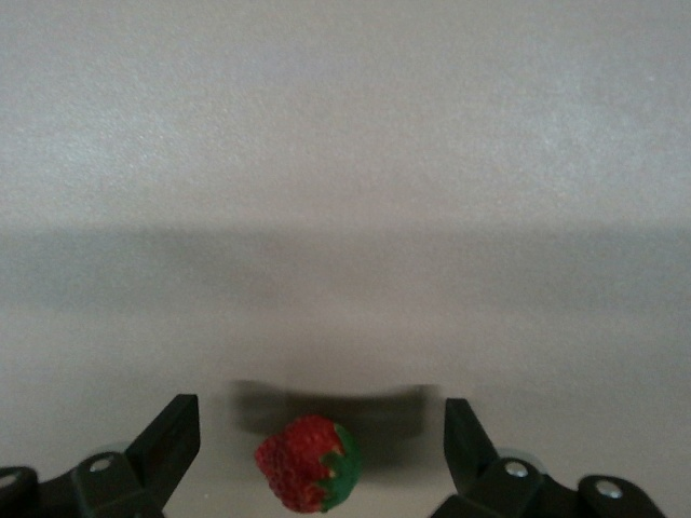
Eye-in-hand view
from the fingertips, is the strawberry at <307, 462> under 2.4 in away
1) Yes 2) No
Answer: 1
